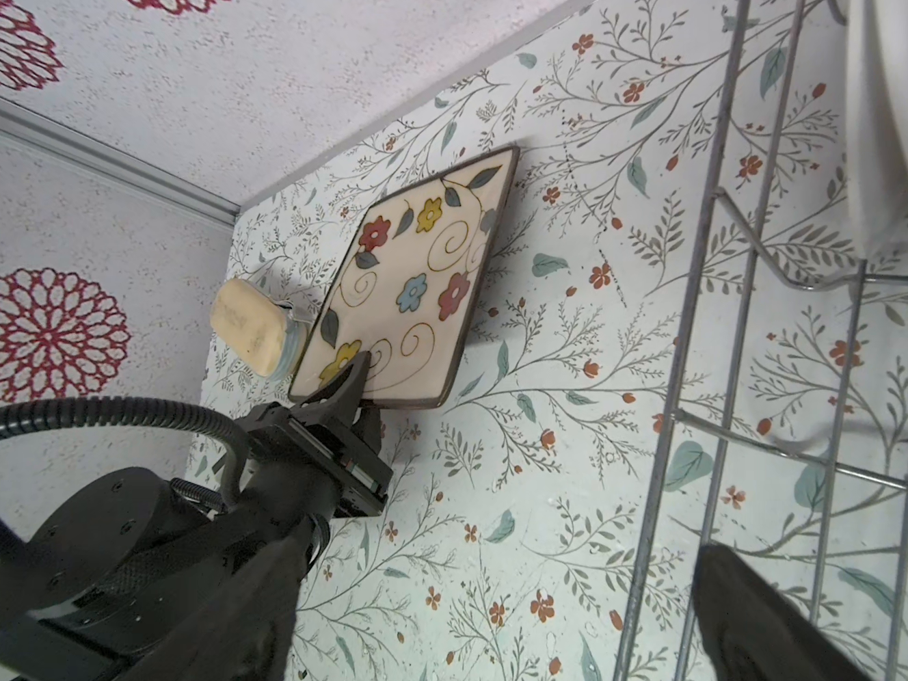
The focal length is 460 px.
**Is the gripper's aim off the flowered plate at pixel x=416, y=281 by no more than 5 cm?**
no

**tcp to the flowered plate at pixel x=416, y=281 along the approach axis, how far
Measure in cm. Just the number.**
29.7

